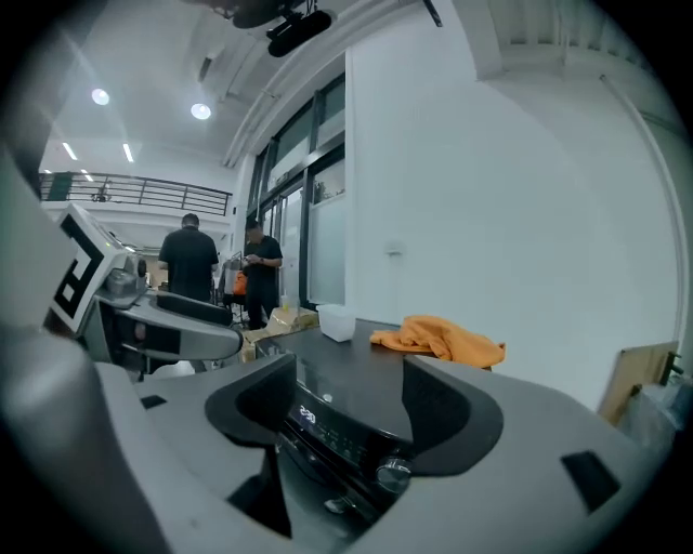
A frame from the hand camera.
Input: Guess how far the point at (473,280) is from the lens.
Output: 68.2 centimetres from the camera.
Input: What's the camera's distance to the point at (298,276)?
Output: About 219.7 centimetres.
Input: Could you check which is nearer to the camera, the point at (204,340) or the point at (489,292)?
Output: The nearer one is the point at (204,340).
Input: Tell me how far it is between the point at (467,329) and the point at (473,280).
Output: Straight line: 24.9 centimetres.
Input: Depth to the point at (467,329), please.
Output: It's 69.3 centimetres away.
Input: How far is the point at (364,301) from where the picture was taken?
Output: 112.2 centimetres or so.
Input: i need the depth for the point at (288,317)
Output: Looks like 152.5 centimetres.
